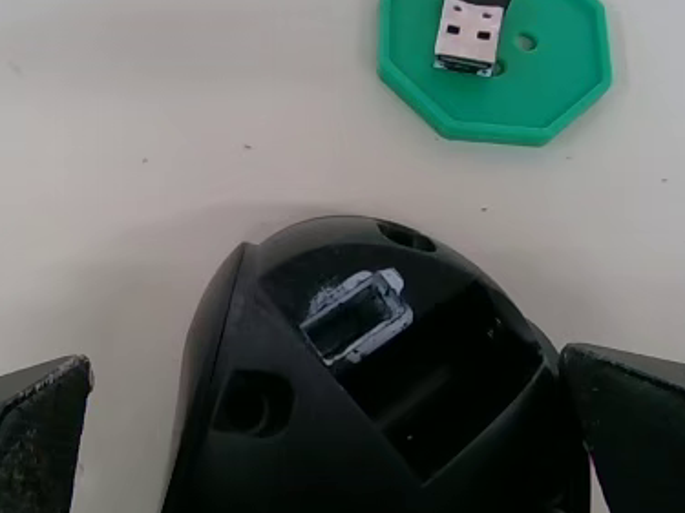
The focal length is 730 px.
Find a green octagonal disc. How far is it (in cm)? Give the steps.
Location: (495, 42)
Edges: (378, 38), (606, 49)
Size in pixels = sqrt((606 - 378)^2 + (49 - 38)^2) = 228 px
Actual size ≈ 4.4 cm
Depth = focal length * actual size / size in pixels = 730 * 4.4 / 228 = 14.1 cm
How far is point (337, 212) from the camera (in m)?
0.129
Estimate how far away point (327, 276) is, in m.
0.100
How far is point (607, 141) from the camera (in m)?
0.135
